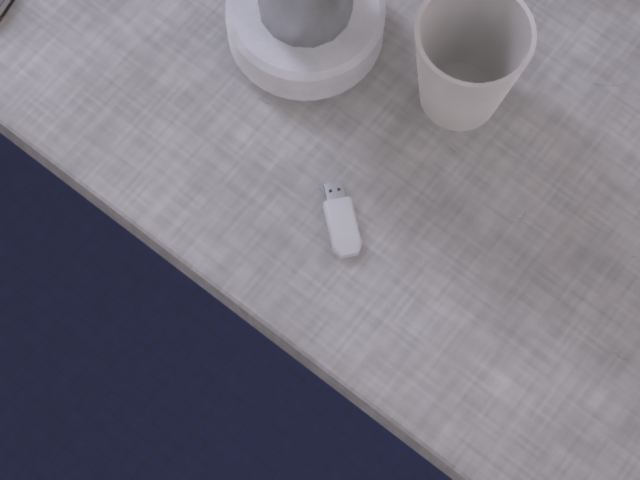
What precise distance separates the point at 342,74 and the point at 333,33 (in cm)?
2.6

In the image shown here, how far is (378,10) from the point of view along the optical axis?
0.75 meters

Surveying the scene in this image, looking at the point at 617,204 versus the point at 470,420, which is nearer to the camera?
the point at 470,420

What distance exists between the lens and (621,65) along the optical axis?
78.2 cm

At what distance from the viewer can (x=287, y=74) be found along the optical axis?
2.427ft

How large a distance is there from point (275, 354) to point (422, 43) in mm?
957

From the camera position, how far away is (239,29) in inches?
29.44

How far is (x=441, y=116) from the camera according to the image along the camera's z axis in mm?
747

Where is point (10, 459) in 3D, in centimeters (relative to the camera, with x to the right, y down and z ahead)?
(-40.7, 28.8, 158.0)

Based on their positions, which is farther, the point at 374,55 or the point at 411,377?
the point at 374,55

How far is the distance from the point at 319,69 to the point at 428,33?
0.229 ft

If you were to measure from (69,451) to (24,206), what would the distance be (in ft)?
1.17

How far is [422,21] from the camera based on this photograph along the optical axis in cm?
70.4

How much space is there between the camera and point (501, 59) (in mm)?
747

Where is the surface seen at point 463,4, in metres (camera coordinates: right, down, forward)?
(0.086, -0.142, 0.723)

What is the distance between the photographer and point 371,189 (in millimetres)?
751
